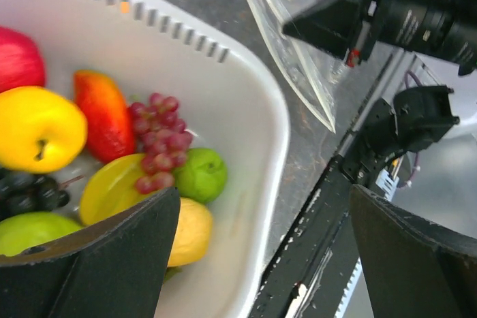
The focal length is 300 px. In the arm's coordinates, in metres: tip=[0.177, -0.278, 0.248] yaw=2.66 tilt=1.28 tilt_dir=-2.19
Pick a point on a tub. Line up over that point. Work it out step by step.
Tub: at (246, 114)
Where the gripper would land: (195, 228)
Gap right in the picture ≈ 0.036 m
Gap up in the picture ≈ 0.117 m
Picture right, in the arm's axes = (cos(yaw), sin(yaw)) = (cos(2.66), sin(2.66)) = (-0.886, 0.463)
Picture up, in the arm's axes = (-sin(yaw), cos(yaw)) = (-0.463, -0.886)
Move = gap right × picture right + gap up × picture up = 0.036 × (-0.886, 0.463) + 0.117 × (-0.463, -0.886) = (-0.086, -0.087) m
Goal = tip + move = (0.177, -0.278) + (-0.086, -0.087) = (0.091, -0.365) m
Length of the move = √((-0.086)² + (-0.087)²) = 0.122 m
Already lined up (within 0.02 m)? 0.122 ≥ 0.02, so no
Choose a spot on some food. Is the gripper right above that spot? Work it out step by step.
Food: at (31, 127)
Where the gripper would land: (195, 228)
Gap right in the picture ≈ -0.147 m
Gap up in the picture ≈ 0.074 m
Picture right, in the arm's axes = (cos(yaw), sin(yaw)) = (cos(2.66), sin(2.66)) = (-0.886, 0.463)
Picture up, in the arm's axes = (-sin(yaw), cos(yaw)) = (-0.463, -0.886)
Move = gap right × picture right + gap up × picture up = -0.147 × (-0.886, 0.463) + 0.074 × (-0.463, -0.886) = (0.096, -0.134) m
Goal = tip + move = (0.177, -0.278) + (0.096, -0.134) = (0.273, -0.412) m
Length of the move = √(0.096² + (-0.134)²) = 0.165 m
Lined up (within 0.02 m)? 0.165 ≥ 0.02, so no
